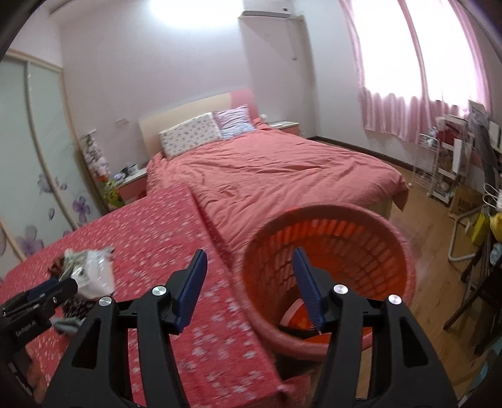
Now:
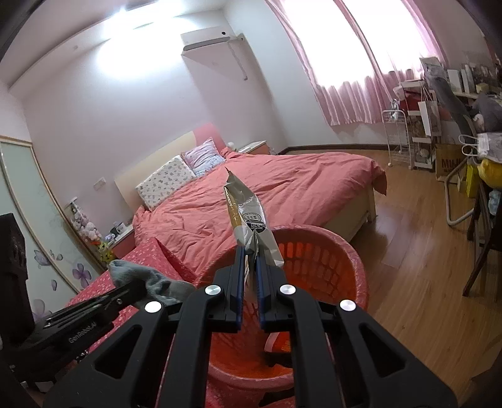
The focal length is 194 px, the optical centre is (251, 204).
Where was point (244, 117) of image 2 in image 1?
[283, 94]
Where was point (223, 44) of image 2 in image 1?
[282, 20]
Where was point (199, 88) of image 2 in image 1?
[247, 54]
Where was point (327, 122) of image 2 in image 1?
[362, 125]
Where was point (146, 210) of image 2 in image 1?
[164, 158]
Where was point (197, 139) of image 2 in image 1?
[233, 102]
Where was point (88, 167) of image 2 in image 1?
[115, 103]
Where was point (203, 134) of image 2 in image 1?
[240, 99]
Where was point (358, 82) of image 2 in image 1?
[404, 98]
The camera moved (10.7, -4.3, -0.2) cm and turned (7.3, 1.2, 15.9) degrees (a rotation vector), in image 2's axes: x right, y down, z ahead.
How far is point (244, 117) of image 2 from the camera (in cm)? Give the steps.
Same point in image 1: (283, 94)
Lens distortion: too large to triangulate
Depth by eye ≈ 269.4 cm
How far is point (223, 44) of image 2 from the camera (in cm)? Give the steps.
Same point in image 1: (282, 20)
Lens distortion: too large to triangulate
Depth by eye ≈ 226.2 cm
